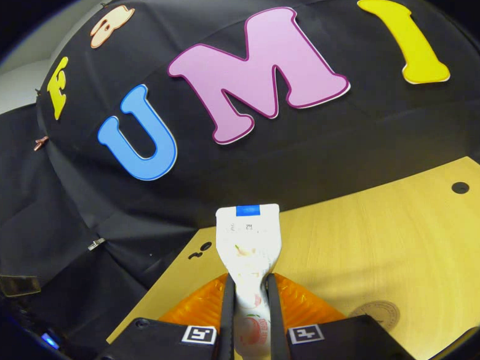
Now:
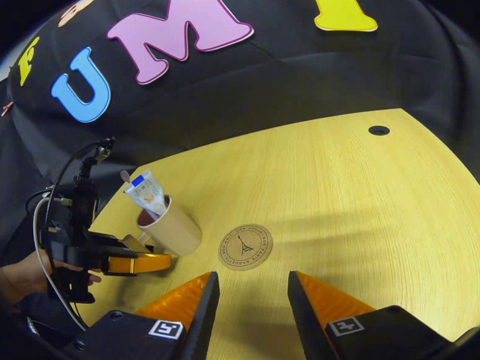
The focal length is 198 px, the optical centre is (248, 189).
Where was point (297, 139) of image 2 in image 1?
[391, 205]
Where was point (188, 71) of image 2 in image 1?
[276, 131]
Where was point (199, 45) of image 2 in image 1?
[291, 99]
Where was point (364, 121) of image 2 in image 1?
[444, 178]
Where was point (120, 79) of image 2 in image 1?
[189, 134]
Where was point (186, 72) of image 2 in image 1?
[274, 132]
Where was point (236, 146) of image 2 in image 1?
[325, 213]
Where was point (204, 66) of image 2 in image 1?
[295, 125]
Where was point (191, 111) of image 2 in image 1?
[276, 176]
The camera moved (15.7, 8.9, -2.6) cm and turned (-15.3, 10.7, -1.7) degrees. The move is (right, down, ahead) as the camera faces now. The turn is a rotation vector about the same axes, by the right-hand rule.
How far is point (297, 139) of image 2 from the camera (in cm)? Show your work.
Match in image 1: (391, 205)
Lens distortion: too large to triangulate
Depth ≈ 50.5 cm
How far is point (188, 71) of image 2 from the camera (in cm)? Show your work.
Match in image 1: (276, 131)
Lens distortion: too large to triangulate
Depth ≈ 43.4 cm
